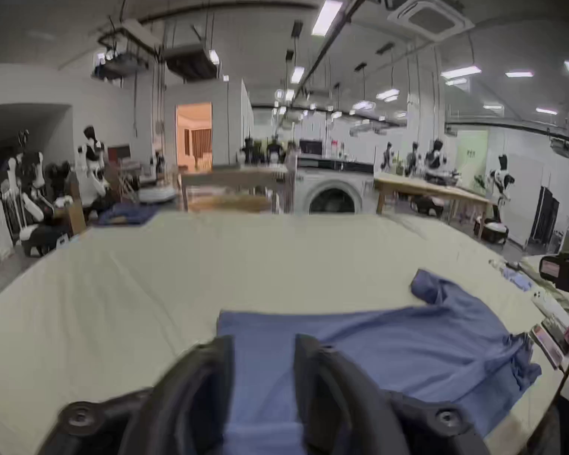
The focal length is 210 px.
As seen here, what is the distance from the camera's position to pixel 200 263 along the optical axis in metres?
0.53

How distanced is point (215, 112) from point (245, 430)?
258.69 inches

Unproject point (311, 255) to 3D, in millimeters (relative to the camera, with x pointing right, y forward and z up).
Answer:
(81, 624, -83)

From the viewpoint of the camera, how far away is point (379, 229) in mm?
894

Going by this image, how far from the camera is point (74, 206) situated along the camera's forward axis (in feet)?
5.96

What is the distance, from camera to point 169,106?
500.3 cm

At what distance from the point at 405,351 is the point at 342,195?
4.285 ft

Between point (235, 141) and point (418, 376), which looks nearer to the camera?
point (418, 376)

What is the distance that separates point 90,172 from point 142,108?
10.364 feet

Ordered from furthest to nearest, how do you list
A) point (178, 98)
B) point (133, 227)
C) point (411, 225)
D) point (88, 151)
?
point (178, 98), point (88, 151), point (411, 225), point (133, 227)

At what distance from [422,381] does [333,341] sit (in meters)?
0.17

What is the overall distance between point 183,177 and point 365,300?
57.75 inches

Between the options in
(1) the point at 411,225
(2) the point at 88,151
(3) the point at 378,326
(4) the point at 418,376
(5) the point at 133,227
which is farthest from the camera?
(2) the point at 88,151

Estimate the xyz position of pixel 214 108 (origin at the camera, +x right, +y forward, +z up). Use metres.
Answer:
(-1.892, 5.302, 3.468)

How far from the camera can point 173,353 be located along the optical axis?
26.0 cm

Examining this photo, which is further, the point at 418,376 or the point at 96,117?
the point at 96,117

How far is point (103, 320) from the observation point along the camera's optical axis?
279 millimetres

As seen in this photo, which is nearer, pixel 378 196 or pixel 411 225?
pixel 411 225

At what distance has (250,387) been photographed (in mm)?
227

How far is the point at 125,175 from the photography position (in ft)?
11.22

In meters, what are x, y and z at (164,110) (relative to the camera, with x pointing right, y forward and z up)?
(-3.407, 4.998, 3.558)

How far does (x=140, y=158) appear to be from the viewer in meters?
4.75

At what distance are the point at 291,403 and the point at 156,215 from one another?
982 mm
